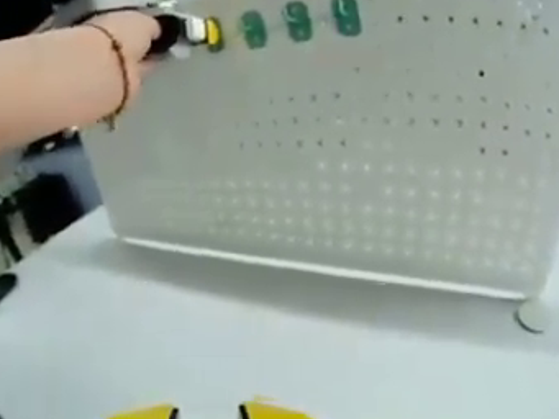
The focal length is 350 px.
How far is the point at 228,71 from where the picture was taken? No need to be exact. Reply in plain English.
The point at 228,71 is at a depth of 384 mm.
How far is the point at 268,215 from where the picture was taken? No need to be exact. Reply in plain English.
The point at 268,215 is at a depth of 460 mm.
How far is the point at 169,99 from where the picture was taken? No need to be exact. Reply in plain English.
The point at 169,99 is at a depth of 432 mm.
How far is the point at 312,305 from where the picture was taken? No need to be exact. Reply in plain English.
The point at 312,305 is at a depth of 410 mm.
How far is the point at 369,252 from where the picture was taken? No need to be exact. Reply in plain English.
The point at 369,252 is at a depth of 425 mm.
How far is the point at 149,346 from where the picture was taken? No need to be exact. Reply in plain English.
The point at 149,346 is at a depth of 368 mm.
